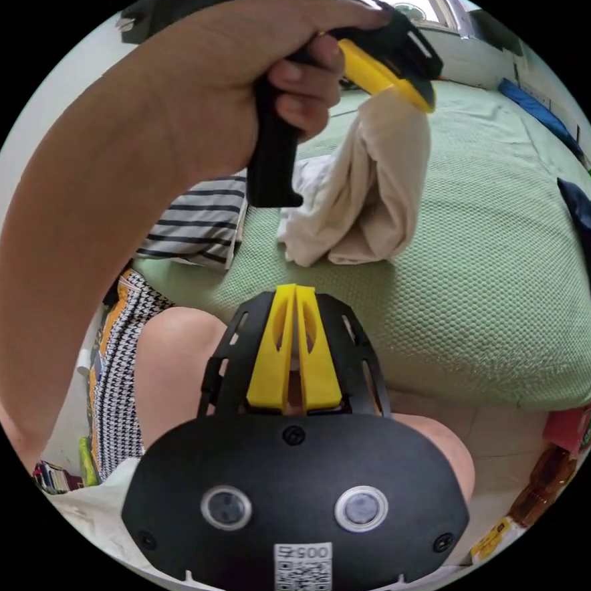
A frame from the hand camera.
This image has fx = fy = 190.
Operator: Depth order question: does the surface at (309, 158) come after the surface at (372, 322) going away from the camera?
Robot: Yep
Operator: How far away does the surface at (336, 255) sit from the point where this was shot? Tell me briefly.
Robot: It's 0.234 meters away.
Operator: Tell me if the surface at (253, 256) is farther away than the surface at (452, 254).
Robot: Yep
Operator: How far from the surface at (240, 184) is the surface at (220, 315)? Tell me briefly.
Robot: Approximately 0.277 meters.
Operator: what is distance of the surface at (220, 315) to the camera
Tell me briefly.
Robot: 0.375 meters, roughly.
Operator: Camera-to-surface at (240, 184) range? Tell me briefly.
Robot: Looks like 0.342 meters.
